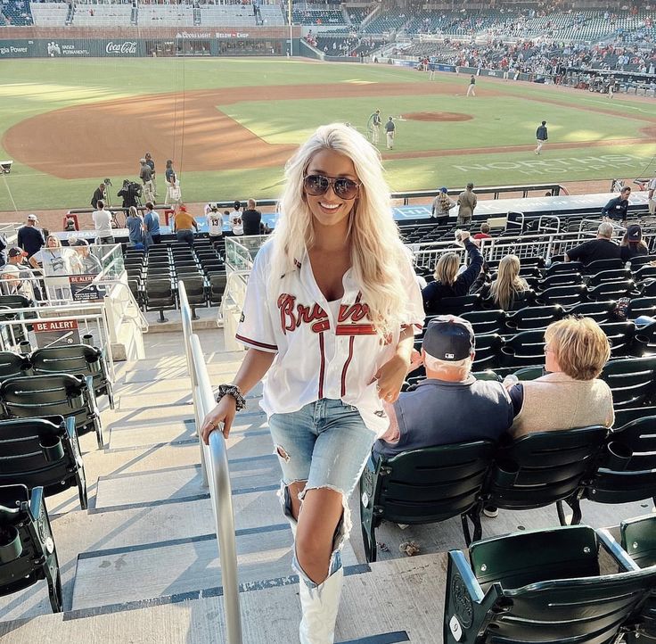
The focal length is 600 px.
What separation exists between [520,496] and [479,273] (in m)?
5.36

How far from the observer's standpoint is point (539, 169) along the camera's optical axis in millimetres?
25328

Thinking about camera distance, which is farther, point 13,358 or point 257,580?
point 13,358

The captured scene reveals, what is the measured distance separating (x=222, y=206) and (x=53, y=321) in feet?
45.0

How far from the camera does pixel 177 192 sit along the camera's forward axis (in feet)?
67.4

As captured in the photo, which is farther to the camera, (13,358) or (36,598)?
(13,358)

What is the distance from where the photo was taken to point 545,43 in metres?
63.1

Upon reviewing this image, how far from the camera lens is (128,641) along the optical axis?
2.42 meters

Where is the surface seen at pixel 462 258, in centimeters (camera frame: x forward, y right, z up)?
(1110, 249, 118)

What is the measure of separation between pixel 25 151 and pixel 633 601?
104 feet

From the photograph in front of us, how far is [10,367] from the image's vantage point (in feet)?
17.3

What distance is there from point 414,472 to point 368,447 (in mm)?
595

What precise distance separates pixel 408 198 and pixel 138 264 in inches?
432

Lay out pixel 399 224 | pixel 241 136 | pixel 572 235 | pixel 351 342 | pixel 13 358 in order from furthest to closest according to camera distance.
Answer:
pixel 241 136, pixel 399 224, pixel 572 235, pixel 13 358, pixel 351 342

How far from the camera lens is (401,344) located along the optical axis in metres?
2.46

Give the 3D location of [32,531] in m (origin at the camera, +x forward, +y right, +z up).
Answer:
(2.59, -1.28, -0.91)

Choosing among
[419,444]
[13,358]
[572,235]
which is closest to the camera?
[419,444]

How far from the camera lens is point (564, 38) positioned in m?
64.2

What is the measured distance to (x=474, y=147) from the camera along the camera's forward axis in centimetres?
2838

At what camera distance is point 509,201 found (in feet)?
65.6

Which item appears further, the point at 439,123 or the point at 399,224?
the point at 439,123

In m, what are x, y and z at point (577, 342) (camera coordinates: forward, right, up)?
(3.09, 1.29, -0.11)

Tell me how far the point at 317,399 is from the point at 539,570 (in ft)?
3.56
